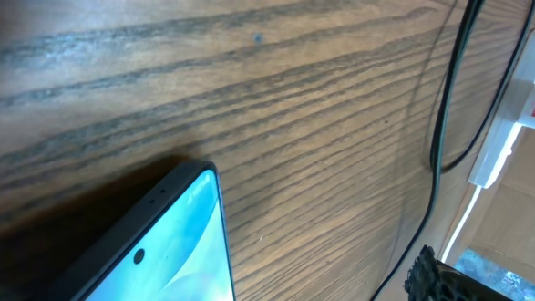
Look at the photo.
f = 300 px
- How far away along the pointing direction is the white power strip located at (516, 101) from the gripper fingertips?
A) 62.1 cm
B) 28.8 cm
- B)
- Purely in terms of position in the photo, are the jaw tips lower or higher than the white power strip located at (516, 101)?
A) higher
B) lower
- B)
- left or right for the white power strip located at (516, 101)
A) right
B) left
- A)
